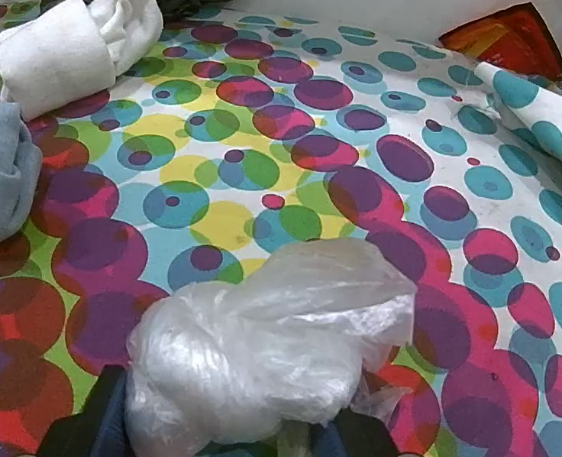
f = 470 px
I want the one farther from the camera, the point at <502, 121> or the point at <475, 289>. Answer: point at <502, 121>
Estimate how far from the lens the point at <376, 308> is. Answer in m. Number only. Answer: 0.09
How distant is the point at <188, 426> from the point at <186, 13>? Answer in m. Number only. Answer: 0.27
So how far away from us is the point at <140, 18> in this picture? Answer in m. Number only. Answer: 0.21
farther from camera: the point at <188, 426> than the point at <186, 13>? (Y/N) Answer: N.
Is the separation between the point at <208, 51> and the camera under 0.19 m? (Y/N) Answer: N.
